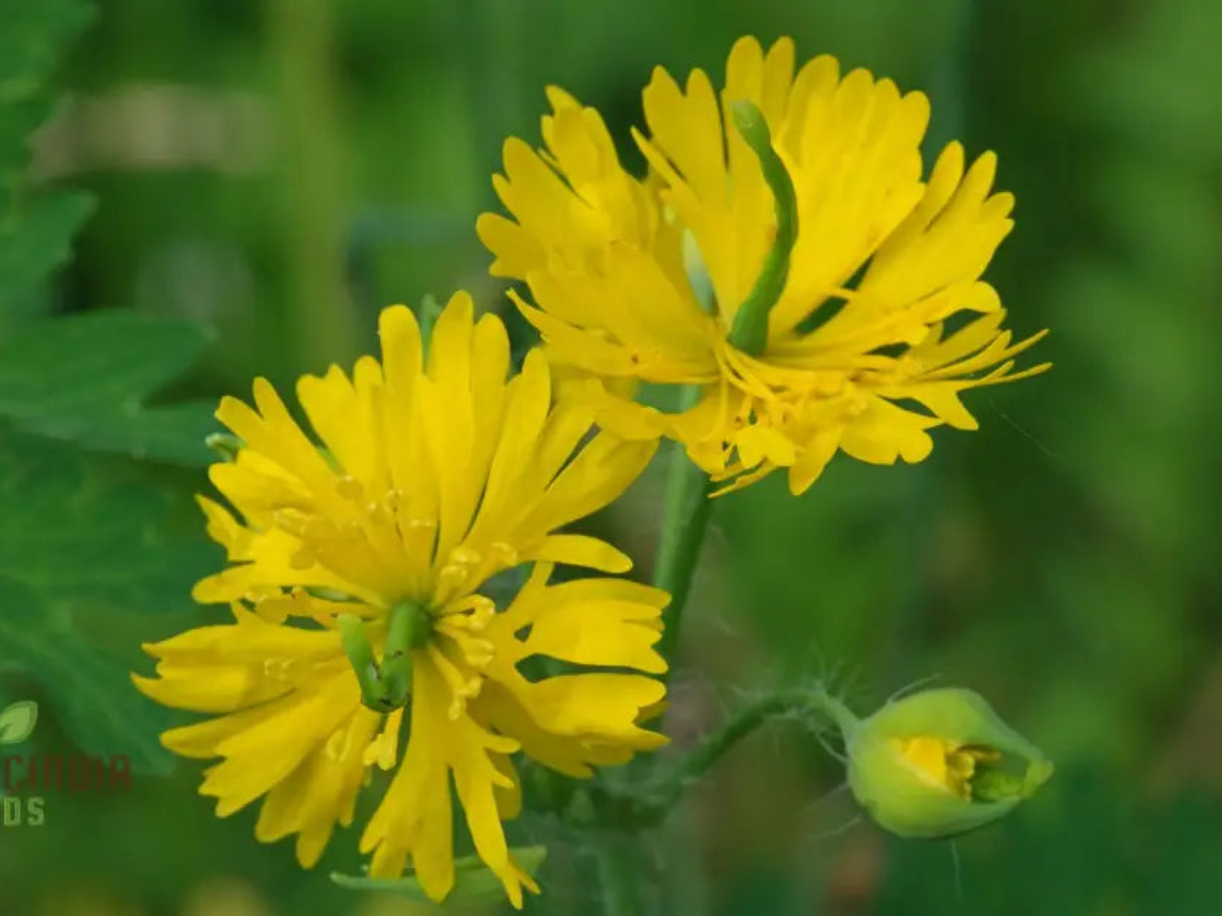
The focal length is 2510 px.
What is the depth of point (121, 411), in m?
0.134
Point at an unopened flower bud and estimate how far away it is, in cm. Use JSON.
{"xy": [940, 763], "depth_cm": 10.7}
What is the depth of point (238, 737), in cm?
11.1
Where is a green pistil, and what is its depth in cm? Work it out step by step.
Pixel: (782, 238)
Opposite edges: (756, 107), (762, 351)
Size in pixels = sqrt((762 - 756)^2 + (351 - 107)^2) = 244 px
Actual size: about 1.1 cm
Depth = focal length * actual size / size in pixels = 2510 * 1.1 / 244 = 11.3 cm
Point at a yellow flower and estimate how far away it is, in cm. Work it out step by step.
Pixel: (426, 577)
Opposite edges: (308, 865), (487, 319)
Size in pixels = sqrt((487 - 308)^2 + (865 - 319)^2) = 575 px
Actual size: about 2.5 cm
Depth = focal length * actual size / size in pixels = 2510 * 2.5 / 575 = 10.9 cm
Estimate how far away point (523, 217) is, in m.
0.112
